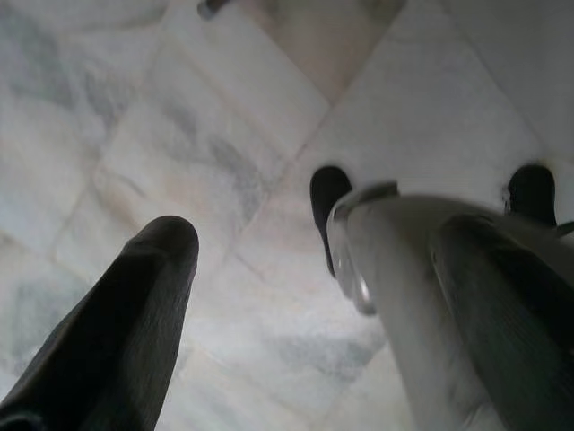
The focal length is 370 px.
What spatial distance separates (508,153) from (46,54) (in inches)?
30.00

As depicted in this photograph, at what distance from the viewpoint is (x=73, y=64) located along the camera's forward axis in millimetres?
588

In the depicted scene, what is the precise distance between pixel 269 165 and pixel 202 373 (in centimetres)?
39.9

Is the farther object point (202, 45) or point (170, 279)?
point (202, 45)

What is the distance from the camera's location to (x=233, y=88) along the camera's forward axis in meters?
0.575

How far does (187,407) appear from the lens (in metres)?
0.678

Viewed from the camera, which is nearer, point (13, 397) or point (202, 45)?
point (13, 397)

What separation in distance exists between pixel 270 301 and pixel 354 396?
232mm

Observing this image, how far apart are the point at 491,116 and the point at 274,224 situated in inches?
15.03

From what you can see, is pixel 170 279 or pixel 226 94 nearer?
pixel 170 279

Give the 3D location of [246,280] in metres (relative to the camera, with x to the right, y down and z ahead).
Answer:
(-0.077, 0.113, 0.630)

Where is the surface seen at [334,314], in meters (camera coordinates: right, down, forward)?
(0.076, 0.172, 0.631)

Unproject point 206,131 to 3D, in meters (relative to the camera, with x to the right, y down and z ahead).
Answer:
(-0.136, -0.135, 0.590)

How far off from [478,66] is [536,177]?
0.645 feet

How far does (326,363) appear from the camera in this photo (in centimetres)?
64.7

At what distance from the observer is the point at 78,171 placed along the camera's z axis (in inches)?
24.26

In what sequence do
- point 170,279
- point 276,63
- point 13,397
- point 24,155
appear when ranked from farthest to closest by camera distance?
point 24,155 → point 276,63 → point 170,279 → point 13,397

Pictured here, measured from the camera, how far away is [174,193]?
0.611m

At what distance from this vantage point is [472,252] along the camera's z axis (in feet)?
0.274

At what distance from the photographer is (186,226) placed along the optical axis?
0.322 ft

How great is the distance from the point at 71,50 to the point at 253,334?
0.561 metres

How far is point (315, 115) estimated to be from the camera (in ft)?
1.888

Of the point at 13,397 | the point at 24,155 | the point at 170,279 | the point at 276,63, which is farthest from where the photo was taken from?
the point at 24,155
